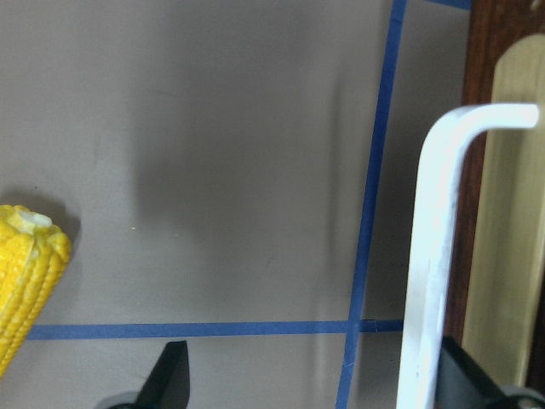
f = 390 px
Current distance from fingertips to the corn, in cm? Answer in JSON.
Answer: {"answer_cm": 14.2}
